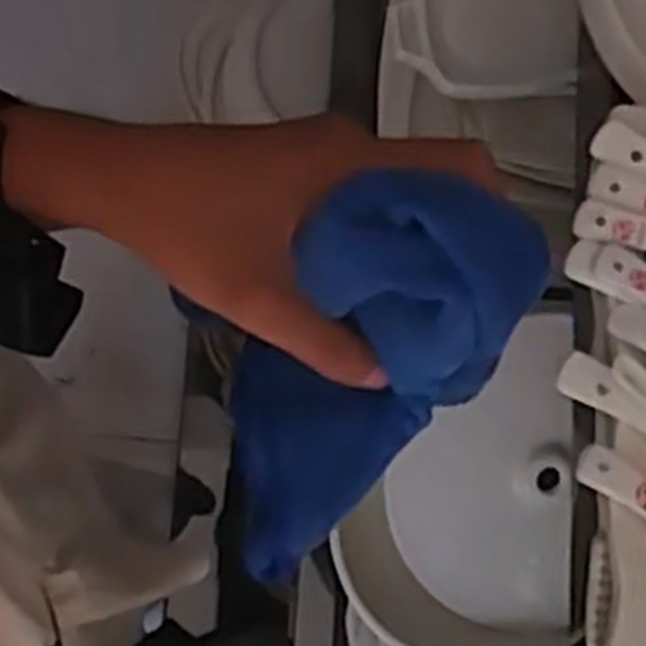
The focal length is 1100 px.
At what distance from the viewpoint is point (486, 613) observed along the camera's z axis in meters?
0.73

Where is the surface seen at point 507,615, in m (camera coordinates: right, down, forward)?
(0.117, 0.189, 0.733)

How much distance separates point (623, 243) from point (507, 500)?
30.6 cm

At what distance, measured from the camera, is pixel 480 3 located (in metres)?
0.78

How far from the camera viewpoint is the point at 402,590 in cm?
71.2

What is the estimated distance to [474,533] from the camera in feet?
2.35

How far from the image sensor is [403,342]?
0.34 metres

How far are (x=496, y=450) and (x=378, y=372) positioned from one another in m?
0.36

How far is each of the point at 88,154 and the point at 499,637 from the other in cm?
48.0

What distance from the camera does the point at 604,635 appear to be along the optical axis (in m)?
0.44

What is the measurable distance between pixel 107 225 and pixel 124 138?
0.03 m

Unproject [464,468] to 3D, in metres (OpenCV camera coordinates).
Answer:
(0.088, 0.091, 0.709)

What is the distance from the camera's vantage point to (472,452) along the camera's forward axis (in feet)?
2.32

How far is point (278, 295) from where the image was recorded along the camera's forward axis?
0.36 meters

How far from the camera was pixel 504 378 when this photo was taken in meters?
0.71

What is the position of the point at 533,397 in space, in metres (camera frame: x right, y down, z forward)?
(0.132, 0.047, 0.720)
